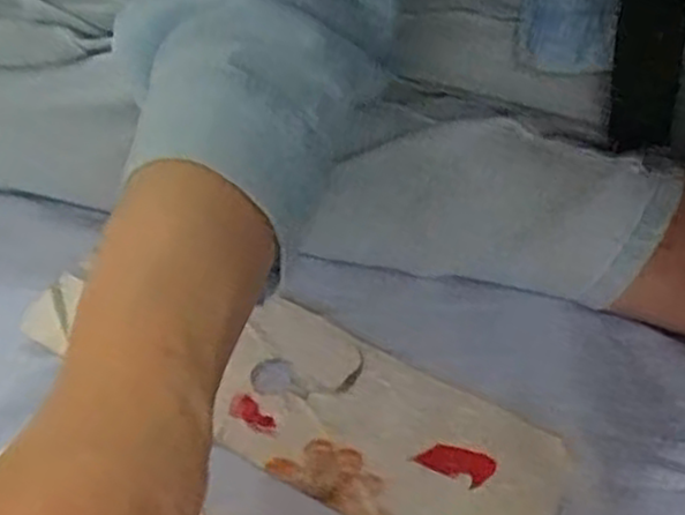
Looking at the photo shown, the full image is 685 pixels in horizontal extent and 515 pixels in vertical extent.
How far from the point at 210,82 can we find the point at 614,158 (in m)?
0.225

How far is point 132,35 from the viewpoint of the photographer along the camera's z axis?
34.3 cm

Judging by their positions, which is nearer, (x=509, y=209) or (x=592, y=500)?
(x=592, y=500)

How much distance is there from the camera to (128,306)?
0.223m

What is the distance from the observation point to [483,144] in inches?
16.84

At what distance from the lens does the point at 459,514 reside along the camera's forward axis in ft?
1.144

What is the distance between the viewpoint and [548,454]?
14.48 inches

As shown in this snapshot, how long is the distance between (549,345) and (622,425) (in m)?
0.052

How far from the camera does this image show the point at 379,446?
36.9cm

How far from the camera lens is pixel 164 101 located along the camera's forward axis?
30.2 cm

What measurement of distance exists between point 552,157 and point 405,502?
7.48 inches

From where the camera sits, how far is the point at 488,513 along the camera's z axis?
0.349 meters

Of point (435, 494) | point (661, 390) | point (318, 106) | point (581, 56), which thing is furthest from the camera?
point (581, 56)

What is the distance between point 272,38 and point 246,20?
1.1cm

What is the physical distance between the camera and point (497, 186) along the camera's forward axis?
427 mm

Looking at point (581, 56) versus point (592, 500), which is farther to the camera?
point (581, 56)

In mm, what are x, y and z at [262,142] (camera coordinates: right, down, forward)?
(-26, -38, 290)

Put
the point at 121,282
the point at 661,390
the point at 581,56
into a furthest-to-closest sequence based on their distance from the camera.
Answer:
the point at 581,56, the point at 661,390, the point at 121,282

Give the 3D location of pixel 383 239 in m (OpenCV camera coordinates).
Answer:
(0.020, -0.009, 0.419)

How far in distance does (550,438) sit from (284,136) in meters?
0.182

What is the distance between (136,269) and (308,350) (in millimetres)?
176

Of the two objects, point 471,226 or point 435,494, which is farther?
point 471,226

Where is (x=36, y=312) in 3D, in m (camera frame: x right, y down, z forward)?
(-0.145, 0.027, 0.417)
